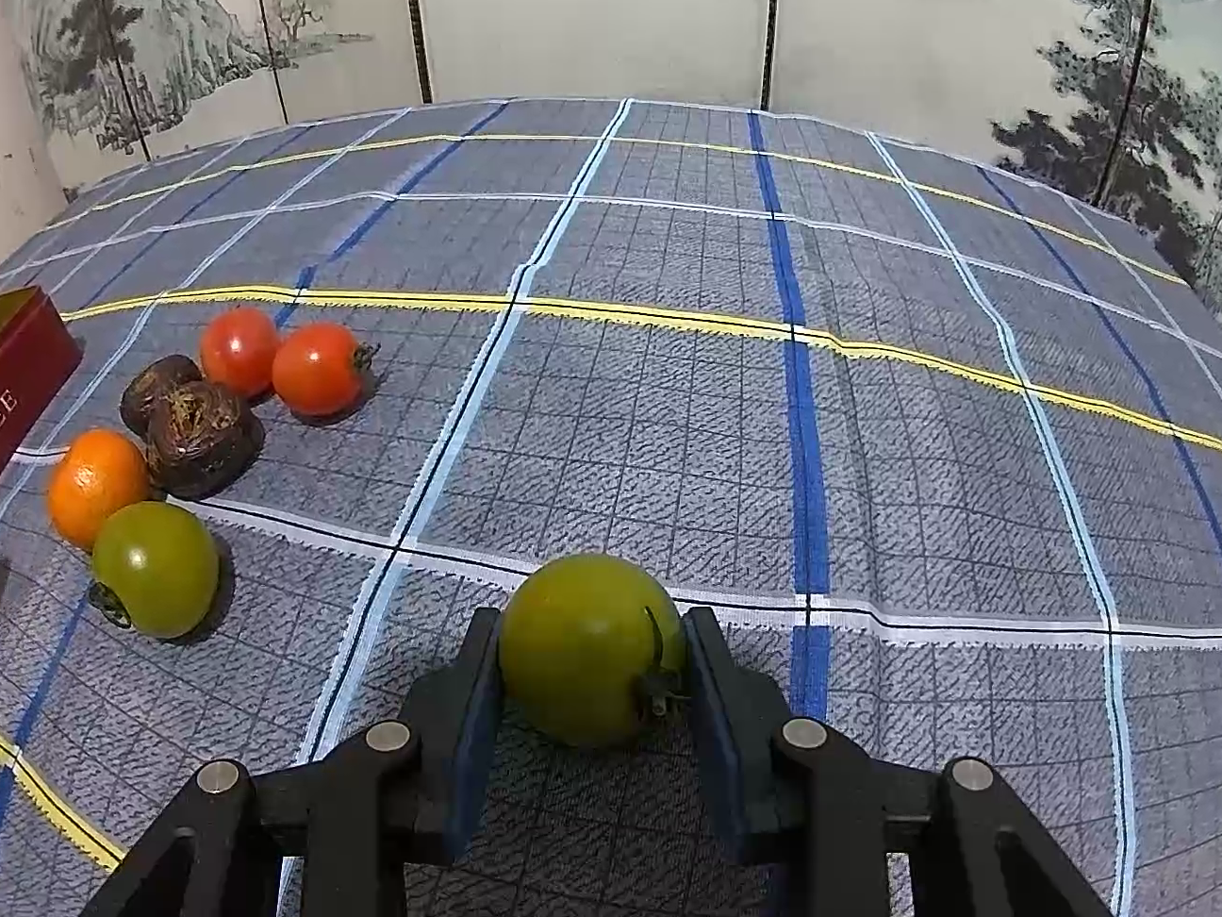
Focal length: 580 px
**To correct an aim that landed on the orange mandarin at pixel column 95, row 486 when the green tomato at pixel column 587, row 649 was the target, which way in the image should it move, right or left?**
right

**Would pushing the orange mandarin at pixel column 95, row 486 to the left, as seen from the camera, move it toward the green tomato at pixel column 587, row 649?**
no

